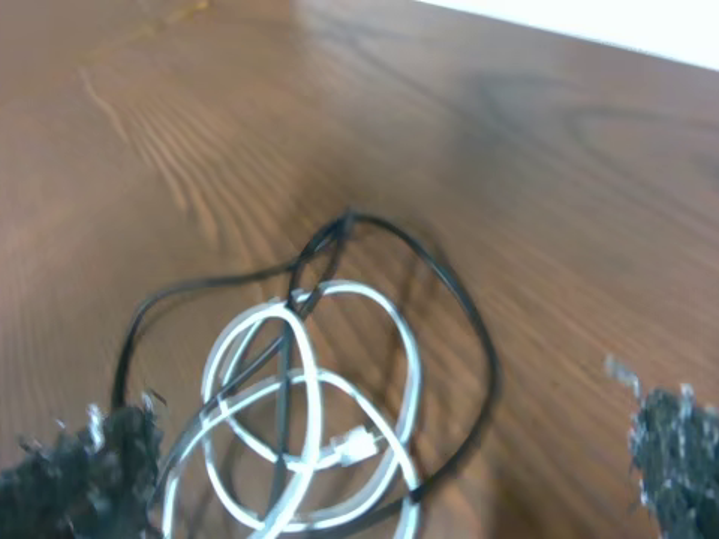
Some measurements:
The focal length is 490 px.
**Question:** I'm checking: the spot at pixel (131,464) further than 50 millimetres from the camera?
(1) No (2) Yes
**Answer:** 2

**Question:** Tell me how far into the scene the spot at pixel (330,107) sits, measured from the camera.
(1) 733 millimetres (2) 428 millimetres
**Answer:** 2

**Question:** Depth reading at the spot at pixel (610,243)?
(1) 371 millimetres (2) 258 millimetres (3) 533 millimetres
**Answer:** 2

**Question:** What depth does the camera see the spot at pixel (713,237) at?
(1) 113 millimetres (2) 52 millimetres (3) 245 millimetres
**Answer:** 3

